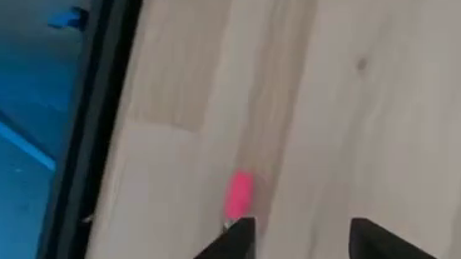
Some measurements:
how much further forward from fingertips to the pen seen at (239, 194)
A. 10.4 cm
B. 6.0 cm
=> A. 10.4 cm
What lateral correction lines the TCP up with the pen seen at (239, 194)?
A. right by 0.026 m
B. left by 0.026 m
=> B. left by 0.026 m
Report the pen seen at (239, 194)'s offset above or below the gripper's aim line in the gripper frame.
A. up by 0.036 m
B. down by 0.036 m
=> B. down by 0.036 m
